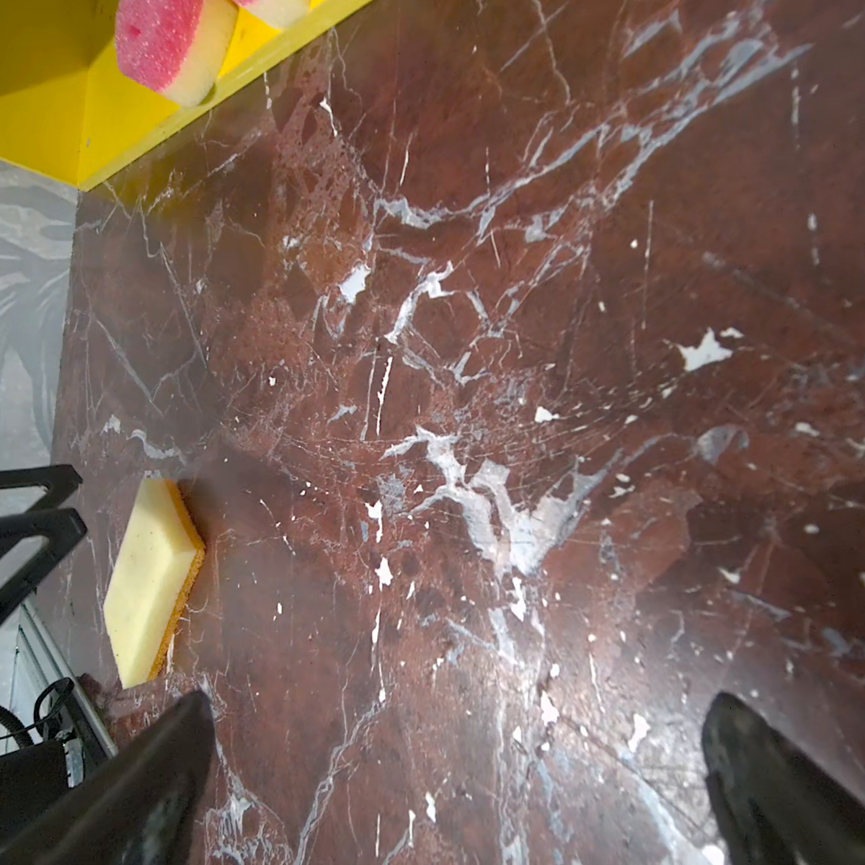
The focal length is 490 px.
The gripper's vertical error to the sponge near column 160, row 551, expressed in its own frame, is 11.1 cm down.
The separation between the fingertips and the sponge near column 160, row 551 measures 28.1 cm.
